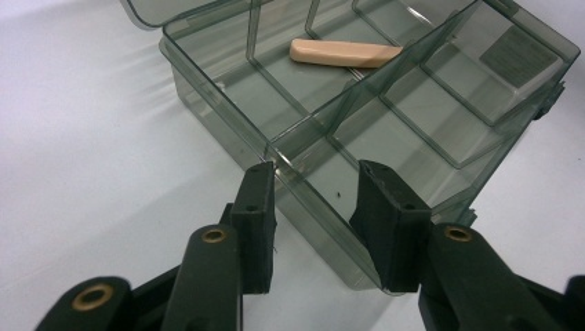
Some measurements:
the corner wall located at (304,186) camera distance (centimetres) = 8.9
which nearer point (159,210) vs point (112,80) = point (159,210)
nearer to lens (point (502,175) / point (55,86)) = point (55,86)
